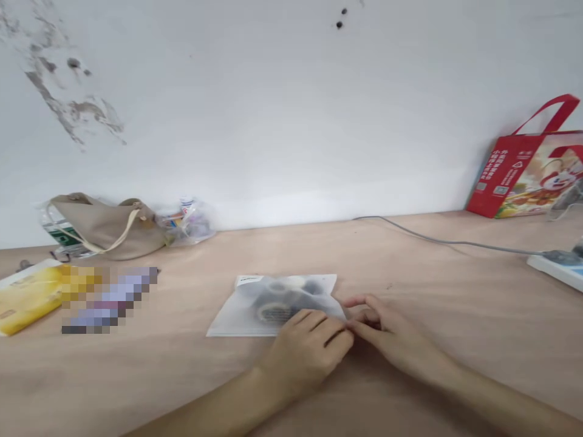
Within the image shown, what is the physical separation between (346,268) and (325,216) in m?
0.291

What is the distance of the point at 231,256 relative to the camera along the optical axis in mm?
473

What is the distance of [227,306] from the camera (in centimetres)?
30.1

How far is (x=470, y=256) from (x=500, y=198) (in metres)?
0.279

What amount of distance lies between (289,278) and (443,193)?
619 millimetres

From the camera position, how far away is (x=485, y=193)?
538mm

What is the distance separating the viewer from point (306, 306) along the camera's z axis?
281 millimetres

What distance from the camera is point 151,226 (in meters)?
0.515

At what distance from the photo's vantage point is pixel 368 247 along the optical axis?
45.8 centimetres

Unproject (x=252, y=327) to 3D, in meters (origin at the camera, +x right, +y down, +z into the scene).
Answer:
(-0.055, 0.202, 0.267)

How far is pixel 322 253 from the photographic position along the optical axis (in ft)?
1.488

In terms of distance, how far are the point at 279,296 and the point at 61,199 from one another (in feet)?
2.109

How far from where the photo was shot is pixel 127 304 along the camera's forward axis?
12.99 inches

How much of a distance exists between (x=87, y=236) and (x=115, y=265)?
11.0 cm

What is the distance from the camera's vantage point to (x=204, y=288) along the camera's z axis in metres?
0.379

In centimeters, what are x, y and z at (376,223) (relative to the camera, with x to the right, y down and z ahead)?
(25.8, 1.8, 58.5)

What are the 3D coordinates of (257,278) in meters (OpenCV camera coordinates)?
(-0.064, 0.147, 0.353)
